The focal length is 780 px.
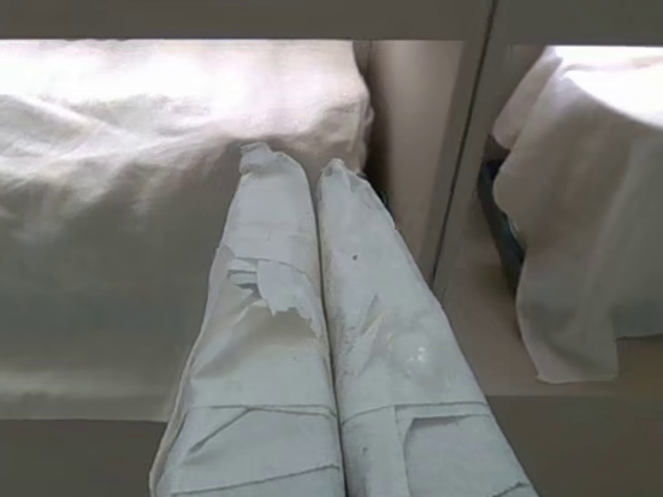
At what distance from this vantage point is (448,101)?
56.7 cm

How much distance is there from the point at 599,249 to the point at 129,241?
458 mm

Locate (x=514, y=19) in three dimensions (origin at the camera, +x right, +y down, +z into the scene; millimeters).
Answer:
(118, -150, 526)

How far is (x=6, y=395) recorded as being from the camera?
751mm

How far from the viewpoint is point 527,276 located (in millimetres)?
867

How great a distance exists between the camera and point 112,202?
0.724 m

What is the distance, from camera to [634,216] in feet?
2.546

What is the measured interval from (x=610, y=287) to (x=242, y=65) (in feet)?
1.427

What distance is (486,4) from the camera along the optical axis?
513 mm

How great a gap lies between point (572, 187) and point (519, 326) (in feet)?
0.528

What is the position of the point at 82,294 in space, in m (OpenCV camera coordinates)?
(-0.246, 0.045, 0.749)

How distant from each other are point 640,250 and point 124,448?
22.20 inches

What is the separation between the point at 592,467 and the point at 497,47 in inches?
22.07

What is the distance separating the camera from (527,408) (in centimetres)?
82.6

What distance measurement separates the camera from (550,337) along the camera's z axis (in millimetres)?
844

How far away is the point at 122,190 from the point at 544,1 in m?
0.406

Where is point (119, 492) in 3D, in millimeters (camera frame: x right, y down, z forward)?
(-247, 285, 889)

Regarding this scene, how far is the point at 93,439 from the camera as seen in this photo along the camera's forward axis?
2.653 feet
